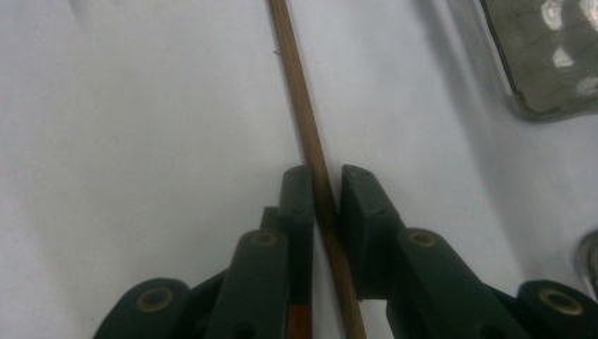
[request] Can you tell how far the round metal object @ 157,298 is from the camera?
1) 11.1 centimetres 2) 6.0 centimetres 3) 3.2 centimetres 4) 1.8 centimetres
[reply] 2) 6.0 centimetres
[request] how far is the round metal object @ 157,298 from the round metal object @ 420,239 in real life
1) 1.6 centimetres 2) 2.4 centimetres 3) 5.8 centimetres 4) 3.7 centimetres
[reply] 3) 5.8 centimetres
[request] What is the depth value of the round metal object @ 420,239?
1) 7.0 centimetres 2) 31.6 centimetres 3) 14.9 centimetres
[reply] 1) 7.0 centimetres
